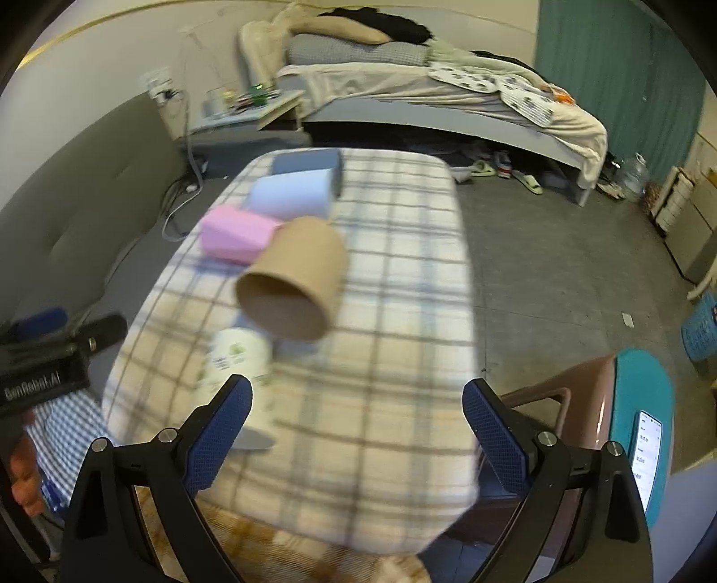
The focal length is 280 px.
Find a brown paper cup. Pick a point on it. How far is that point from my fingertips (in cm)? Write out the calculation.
Where the fingertips would meet: at (360, 377), depth ≈ 12.9 cm
Brown paper cup: at (295, 270), depth ≈ 19.7 cm
Forward = object depth - fingertip depth = 19.7 - 12.9 = 6.8 cm
Right of the fingertips ≈ -4.7 cm
Down from the fingertips ≈ -5.9 cm
Distance = sqrt(forward^2 + right^2 + down^2) = sqrt(6.8^2 + (-4.7)^2 + (-5.9)^2) = 10.2 cm
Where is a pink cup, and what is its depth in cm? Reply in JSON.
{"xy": [232, 233], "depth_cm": 27.2}
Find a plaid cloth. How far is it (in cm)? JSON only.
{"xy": [369, 466], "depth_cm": 18.5}
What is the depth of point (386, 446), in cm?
19.4
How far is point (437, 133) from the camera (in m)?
1.598
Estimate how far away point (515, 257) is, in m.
1.005
